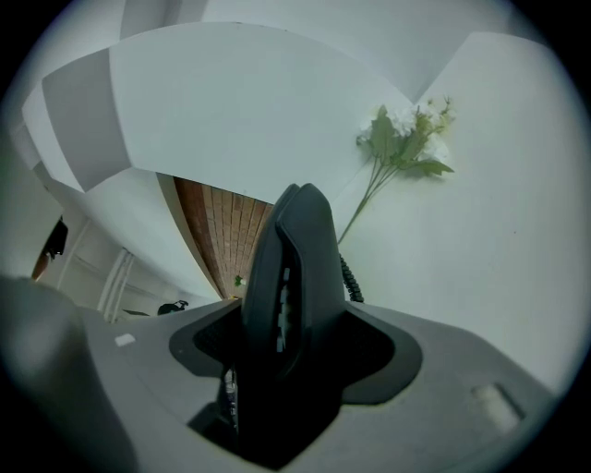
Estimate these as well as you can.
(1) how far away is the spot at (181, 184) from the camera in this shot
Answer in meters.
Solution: About 0.540 m from the camera.
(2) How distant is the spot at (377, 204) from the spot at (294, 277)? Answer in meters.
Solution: ~0.290 m
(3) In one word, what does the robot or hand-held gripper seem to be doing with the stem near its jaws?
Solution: Grasping
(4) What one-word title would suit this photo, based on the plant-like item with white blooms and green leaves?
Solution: Bouquet
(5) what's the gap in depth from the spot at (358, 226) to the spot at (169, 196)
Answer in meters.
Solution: About 0.170 m further away.
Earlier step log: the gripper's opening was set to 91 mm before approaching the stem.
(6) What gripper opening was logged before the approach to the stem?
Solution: 91 mm
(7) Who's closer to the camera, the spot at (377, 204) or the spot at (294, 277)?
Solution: The spot at (294, 277) is nearer.
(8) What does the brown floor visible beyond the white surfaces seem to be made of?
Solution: Wooden planks
